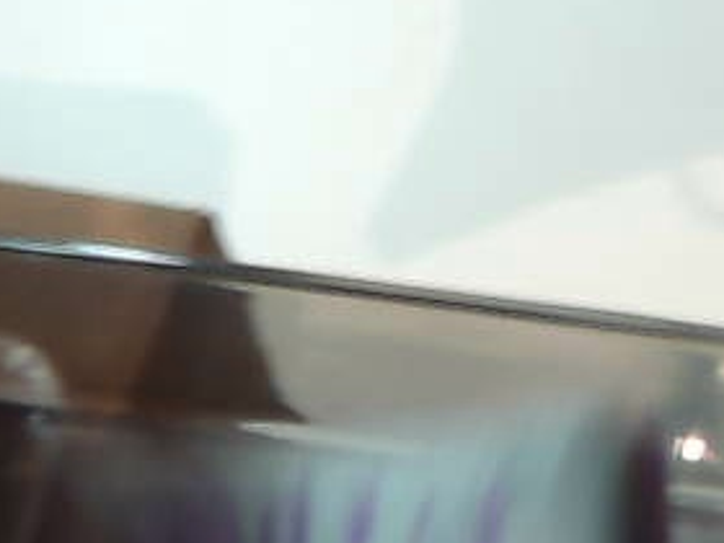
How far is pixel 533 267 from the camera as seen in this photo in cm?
29.5

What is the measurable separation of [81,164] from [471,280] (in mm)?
117

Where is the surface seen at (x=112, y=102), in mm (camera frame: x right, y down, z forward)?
(-72, -49, 344)

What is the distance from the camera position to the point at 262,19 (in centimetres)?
35.6

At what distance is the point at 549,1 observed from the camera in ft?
1.134

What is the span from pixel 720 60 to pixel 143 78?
168mm

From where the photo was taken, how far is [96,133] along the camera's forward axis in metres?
0.339

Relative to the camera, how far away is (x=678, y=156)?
0.308 meters

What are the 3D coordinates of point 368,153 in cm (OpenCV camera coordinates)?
(0.2, -3.2, 32.2)

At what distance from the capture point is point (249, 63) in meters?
0.347

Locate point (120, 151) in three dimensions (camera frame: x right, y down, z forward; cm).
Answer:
(-6.7, -3.4, 33.4)

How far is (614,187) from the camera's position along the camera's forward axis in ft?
1.002

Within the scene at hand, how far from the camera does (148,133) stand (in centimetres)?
33.6

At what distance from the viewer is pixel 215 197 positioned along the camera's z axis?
1.053 ft
